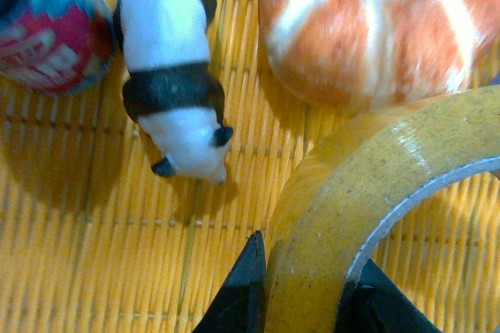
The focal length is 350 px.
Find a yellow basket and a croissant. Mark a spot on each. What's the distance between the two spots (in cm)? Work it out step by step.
Yellow basket: at (109, 260), depth ≈ 14.9 cm
Croissant: at (362, 48), depth ≈ 12.1 cm
Gap in the image plane ≈ 12.8 cm
Depth gap = 14.9 − 12.1 = 2.8 cm
Total distance = √(gap in the image plane² + depth gap²) = √(12.8² + 2.8²) = 13.1 cm
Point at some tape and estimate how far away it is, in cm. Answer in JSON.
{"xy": [391, 156], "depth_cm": 7.3}
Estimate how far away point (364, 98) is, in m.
0.129
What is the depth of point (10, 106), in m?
0.145
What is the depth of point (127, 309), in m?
0.147
